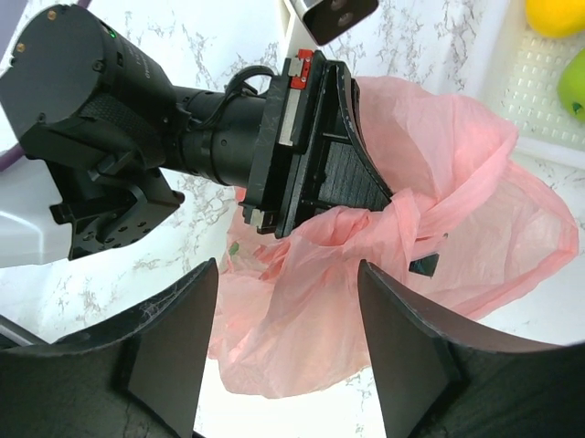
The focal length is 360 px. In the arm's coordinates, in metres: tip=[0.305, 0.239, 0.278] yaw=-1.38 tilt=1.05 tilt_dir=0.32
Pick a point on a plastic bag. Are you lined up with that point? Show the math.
Plastic bag: pixel (293, 314)
Going straight down, the gripper lands at: (298, 271)
Error right in the image ~ -0.007 m
Error up in the image ~ -0.022 m
Image right, in the arm's axes = (cos(yaw), sin(yaw)) = (cos(-1.38), sin(-1.38)) = (0.190, -0.982)
Image up, in the arm's axes = (-sin(yaw), cos(yaw)) = (0.982, 0.190)
Move = error right * image right + error up * image up = -0.007 * (0.190, -0.982) + (-0.022) * (0.982, 0.190) = (-0.023, 0.003) m
New position = tip + move = (0.305, 0.239) + (-0.023, 0.003) = (0.282, 0.242) m
Distance to move = sqrt((-0.023)**2 + 0.003**2) = 0.023 m
Lined up (within 0.02 m)? 0.023 >= 0.02, so no
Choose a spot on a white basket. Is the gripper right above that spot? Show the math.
White basket: pixel (518, 64)
Going straight down, the gripper lands at: (298, 271)
Error right in the image ~ 0.203 m
Error up in the image ~ 0.230 m
Image right, in the arm's axes = (cos(yaw), sin(yaw)) = (cos(-1.38), sin(-1.38)) = (0.190, -0.982)
Image up, in the arm's axes = (-sin(yaw), cos(yaw)) = (0.982, 0.190)
Move = error right * image right + error up * image up = 0.203 * (0.190, -0.982) + 0.230 * (0.982, 0.190) = (0.264, -0.156) m
New position = tip + move = (0.305, 0.239) + (0.264, -0.156) = (0.569, 0.083) m
Distance to move = sqrt(0.264**2 + (-0.156)**2) = 0.307 m
Lined up (within 0.02 m)? 0.307 >= 0.02, so no
